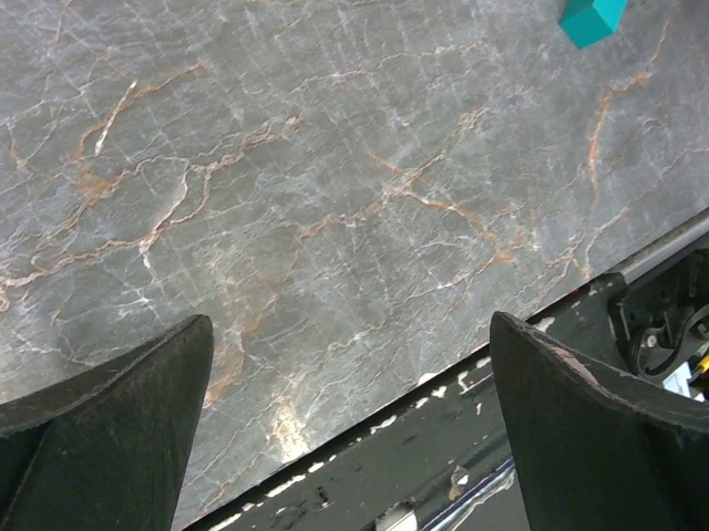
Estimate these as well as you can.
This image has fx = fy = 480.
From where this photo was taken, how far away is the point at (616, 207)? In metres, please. 0.330
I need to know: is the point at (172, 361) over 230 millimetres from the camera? No
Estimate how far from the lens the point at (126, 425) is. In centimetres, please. 9.3
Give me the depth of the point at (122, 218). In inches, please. 7.1
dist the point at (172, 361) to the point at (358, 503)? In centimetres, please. 14.4
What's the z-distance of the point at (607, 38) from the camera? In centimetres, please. 33.7
